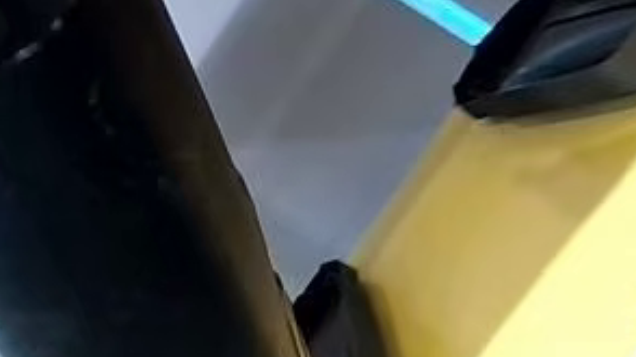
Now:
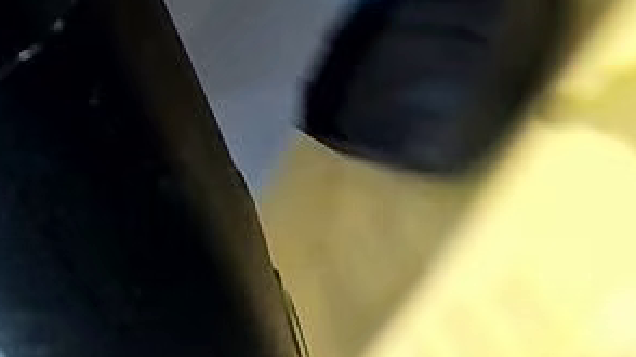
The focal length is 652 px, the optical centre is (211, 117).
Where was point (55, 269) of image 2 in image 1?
on the gripper
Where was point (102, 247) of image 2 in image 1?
on the gripper
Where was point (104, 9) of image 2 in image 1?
on the gripper
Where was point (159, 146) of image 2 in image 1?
on the gripper
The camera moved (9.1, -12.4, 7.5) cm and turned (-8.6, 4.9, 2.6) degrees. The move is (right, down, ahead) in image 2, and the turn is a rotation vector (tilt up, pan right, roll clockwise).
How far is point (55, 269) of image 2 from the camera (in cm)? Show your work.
In image 1: it moves with the camera, so can't triangulate
Depth by eye ≈ 7.0 cm
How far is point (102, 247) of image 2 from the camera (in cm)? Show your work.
In image 1: it moves with the camera, so can't triangulate
Depth by eye ≈ 6.9 cm
